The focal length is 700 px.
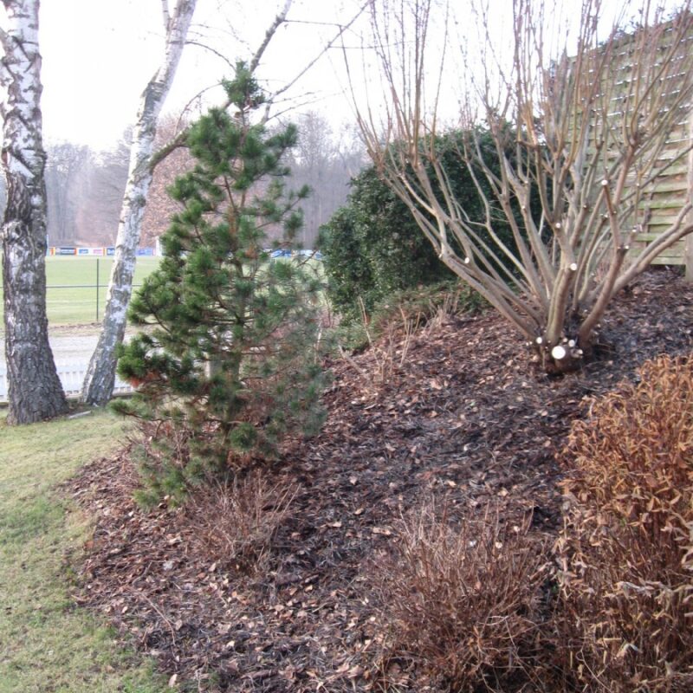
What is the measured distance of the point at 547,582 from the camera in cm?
310

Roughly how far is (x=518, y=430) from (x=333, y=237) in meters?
4.80

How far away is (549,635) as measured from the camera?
281 centimetres

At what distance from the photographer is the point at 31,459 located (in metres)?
6.17

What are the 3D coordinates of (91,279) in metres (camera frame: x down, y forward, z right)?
(-3.12, 32.53, -11.84)

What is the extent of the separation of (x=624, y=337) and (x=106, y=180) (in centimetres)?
2161

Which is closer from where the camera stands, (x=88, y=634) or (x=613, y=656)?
(x=613, y=656)

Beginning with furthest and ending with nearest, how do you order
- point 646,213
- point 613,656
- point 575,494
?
point 646,213 → point 575,494 → point 613,656

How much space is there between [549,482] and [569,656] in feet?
4.30

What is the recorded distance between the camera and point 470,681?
2787 millimetres

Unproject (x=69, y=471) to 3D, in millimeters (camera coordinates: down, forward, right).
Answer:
(1047, 5863, -2316)

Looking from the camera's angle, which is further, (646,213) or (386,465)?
(646,213)

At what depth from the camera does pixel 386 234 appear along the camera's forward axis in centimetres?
776

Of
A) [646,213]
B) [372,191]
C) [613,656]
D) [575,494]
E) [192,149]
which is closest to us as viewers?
[613,656]

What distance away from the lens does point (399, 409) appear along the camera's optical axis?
5203 millimetres

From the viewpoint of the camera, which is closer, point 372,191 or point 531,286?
point 531,286

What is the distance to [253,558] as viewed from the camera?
387cm

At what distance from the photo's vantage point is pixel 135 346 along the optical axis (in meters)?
4.29

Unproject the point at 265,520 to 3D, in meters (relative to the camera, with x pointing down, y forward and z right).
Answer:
(0.99, 4.01, -0.46)

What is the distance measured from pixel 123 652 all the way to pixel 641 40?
469 centimetres

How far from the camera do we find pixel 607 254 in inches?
251

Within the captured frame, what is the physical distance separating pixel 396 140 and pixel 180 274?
233cm

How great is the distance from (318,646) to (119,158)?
18478mm
